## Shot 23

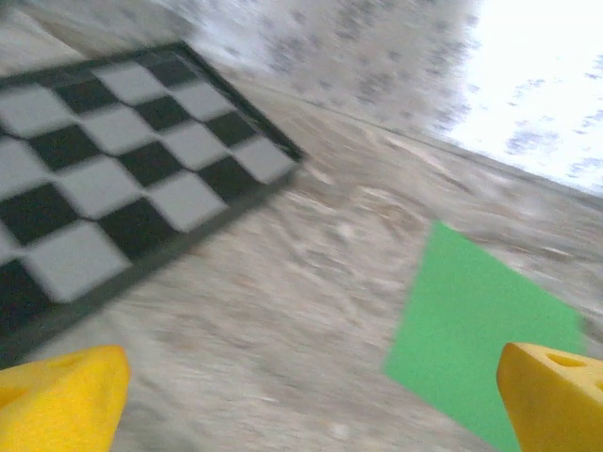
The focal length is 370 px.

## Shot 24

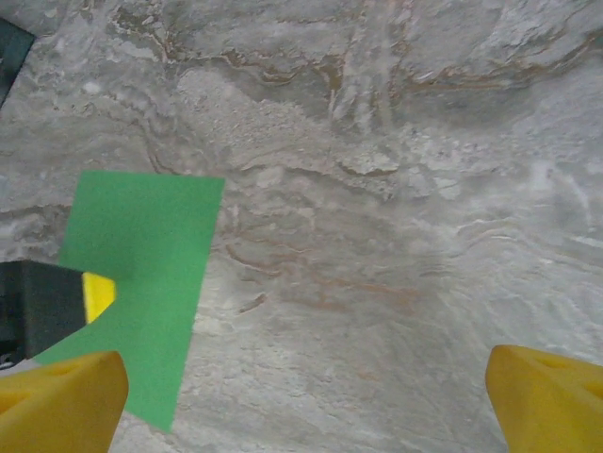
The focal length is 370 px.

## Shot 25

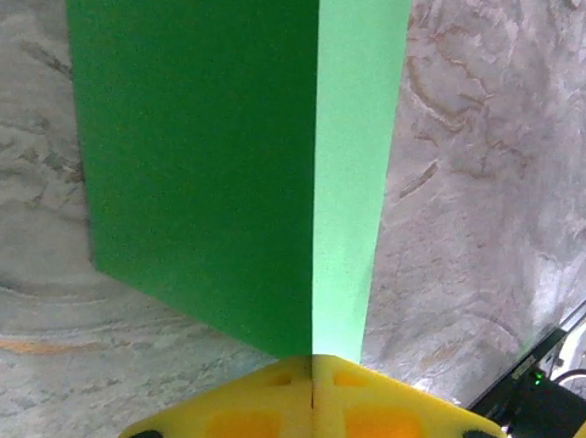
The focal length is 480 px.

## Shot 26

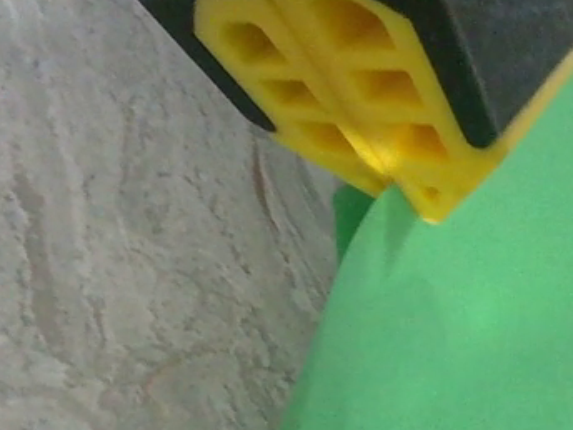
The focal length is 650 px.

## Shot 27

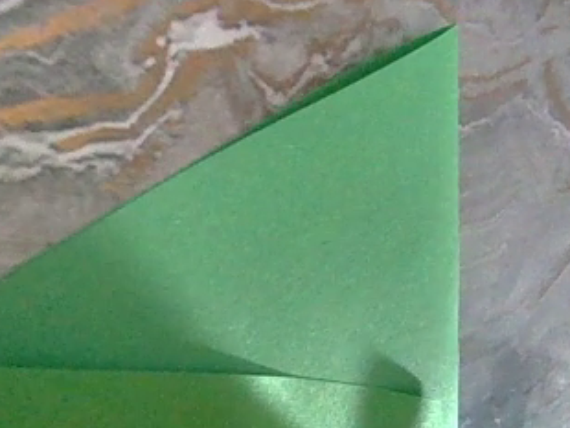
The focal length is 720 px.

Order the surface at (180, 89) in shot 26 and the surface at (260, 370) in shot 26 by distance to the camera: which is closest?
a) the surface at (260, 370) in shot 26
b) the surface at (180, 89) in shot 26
a
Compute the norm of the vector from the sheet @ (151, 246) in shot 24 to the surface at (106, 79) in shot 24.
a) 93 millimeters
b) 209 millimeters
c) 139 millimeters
b
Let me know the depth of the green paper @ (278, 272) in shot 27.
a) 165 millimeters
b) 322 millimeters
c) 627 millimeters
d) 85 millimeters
d
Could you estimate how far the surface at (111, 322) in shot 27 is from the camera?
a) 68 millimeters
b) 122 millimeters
a
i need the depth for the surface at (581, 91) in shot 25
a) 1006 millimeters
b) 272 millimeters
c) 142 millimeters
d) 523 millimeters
b
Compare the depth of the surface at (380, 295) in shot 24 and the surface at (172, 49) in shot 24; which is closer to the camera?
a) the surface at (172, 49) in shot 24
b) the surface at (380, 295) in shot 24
b
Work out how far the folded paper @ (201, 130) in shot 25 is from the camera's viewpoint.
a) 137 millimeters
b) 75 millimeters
b
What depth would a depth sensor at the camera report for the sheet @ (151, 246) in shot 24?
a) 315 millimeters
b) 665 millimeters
a
